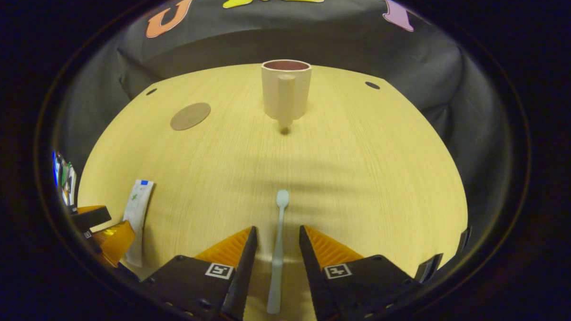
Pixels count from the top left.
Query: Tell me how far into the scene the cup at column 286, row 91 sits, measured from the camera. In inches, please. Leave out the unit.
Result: 7.3
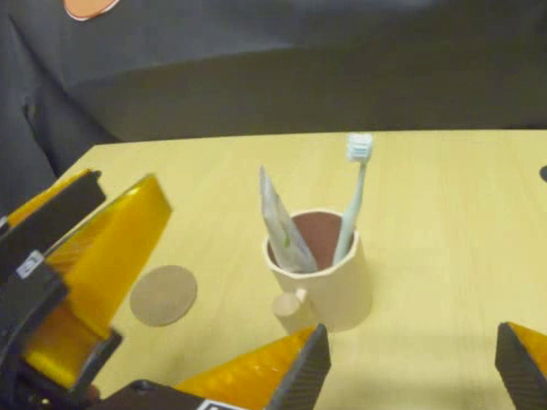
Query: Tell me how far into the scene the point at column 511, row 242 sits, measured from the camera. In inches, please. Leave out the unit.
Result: 11.8
